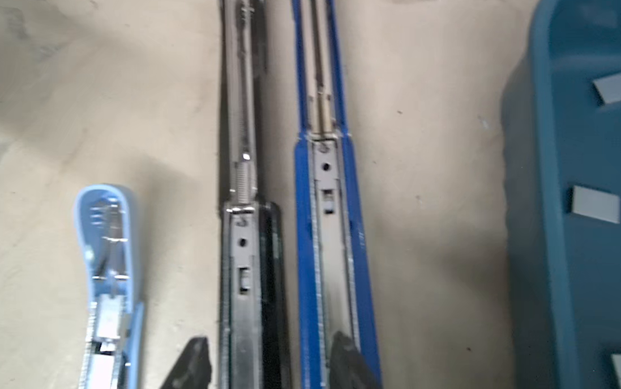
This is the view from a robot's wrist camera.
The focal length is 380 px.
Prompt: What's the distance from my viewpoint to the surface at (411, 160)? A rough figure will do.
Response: That's 8 in.

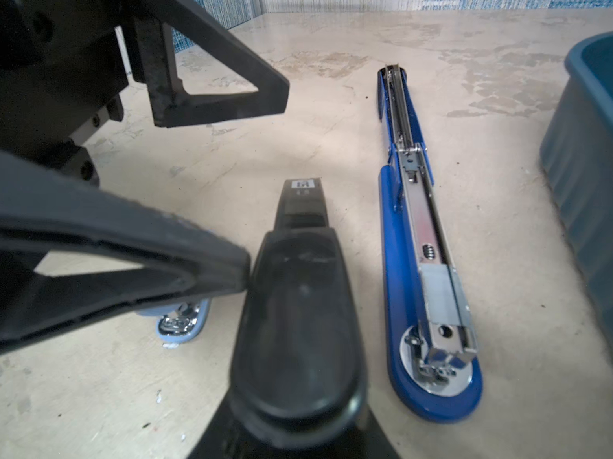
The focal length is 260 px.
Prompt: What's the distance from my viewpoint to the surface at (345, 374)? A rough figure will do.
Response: That's 2 in.

